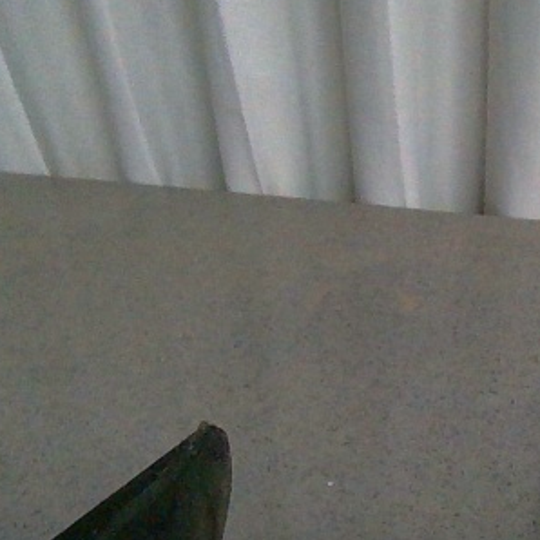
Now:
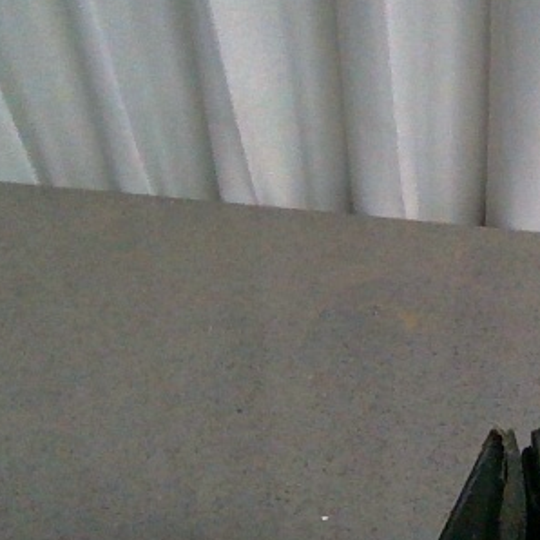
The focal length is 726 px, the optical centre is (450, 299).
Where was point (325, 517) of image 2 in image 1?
[330, 482]
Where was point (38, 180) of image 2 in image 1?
[49, 170]
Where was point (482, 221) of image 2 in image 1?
[481, 209]
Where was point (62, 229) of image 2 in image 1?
[72, 217]
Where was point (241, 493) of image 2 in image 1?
[250, 461]
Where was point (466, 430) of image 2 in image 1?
[465, 403]
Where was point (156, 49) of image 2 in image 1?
[165, 43]
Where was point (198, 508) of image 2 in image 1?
hidden
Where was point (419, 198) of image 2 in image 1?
[419, 186]
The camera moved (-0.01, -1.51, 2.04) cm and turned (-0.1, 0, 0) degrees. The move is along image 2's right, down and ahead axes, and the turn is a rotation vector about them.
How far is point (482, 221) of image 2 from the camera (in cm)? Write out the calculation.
Match in image 1: (481, 209)
Lens distortion: small
With the camera's turn undone = (481, 209) rotated by (0.1, 0, 0) degrees = (481, 208)
Disparity in y = 208 - 221 = -13 px
Pixels from centre = 208 - 299 = -91 px
Depth = (focal length · move down - pixels from centre · move ahead) / disparity = (726 · (-1.51) - (-91) · 2.04) / (-13) = (-1096.26 - (-185.64)) / (-13) = -910.62 / (-13) = 70.0 cm
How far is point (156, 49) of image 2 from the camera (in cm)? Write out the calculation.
Match in image 1: (165, 43)
Lens distortion: small
With the camera's turn undone = (165, 43) rotated by (0.1, 0, 0) degrees = (165, 42)
Disparity in x = 165 - 156 = 9 px, too small to triangulate
Depth ≈ 65.7 cm
